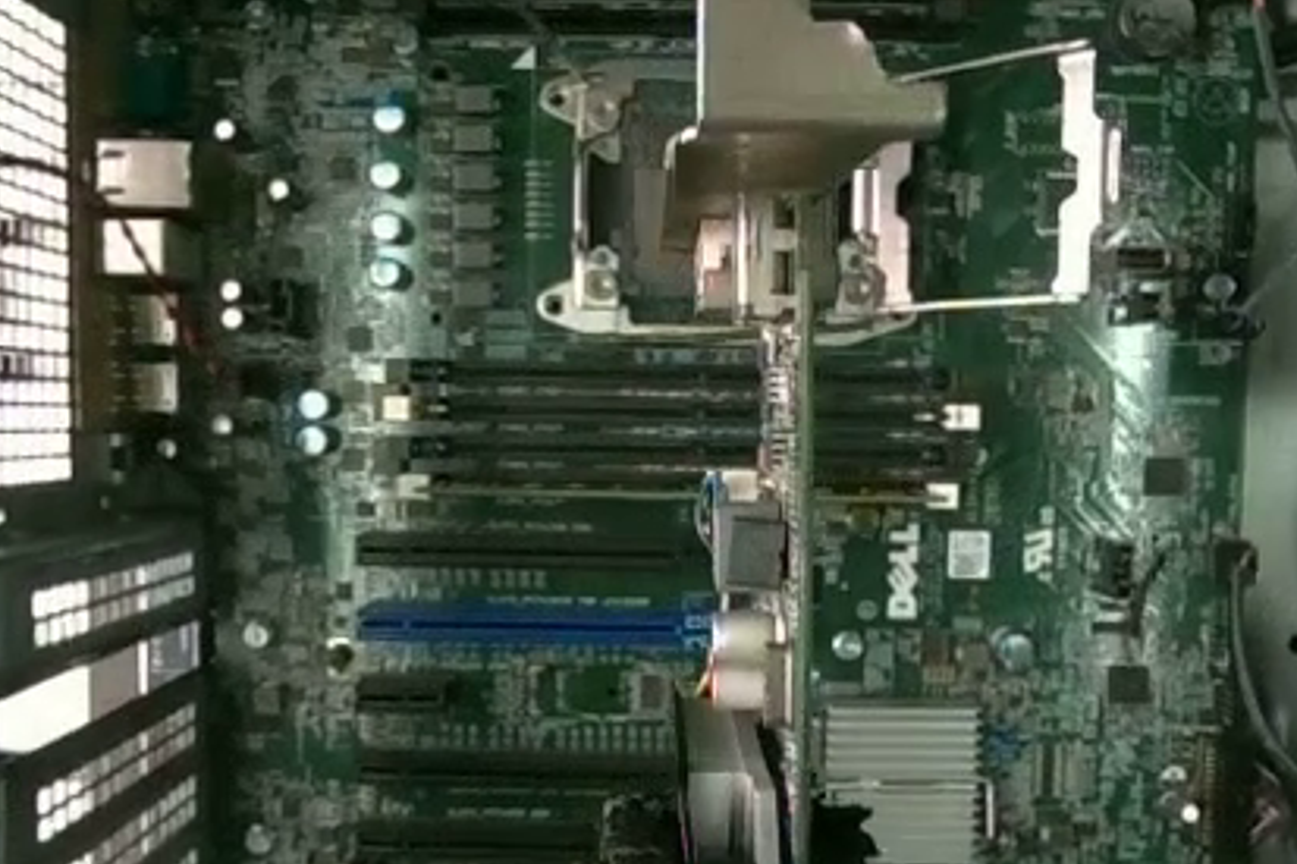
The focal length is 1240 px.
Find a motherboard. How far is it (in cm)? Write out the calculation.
Position in the image: (475, 447)
Edge pixels: (207, 429), (1243, 404)
Apparent size = √((1243 - 207)² + (429 - 404)²) = 1036 px
Physical size ≈ 28.1 cm
Depth = focal length × physical size / apparent size = 1240 × 28.1 / 1036 = 33.6 cm
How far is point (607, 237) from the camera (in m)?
0.334
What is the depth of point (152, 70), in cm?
32.9
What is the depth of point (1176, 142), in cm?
33.3
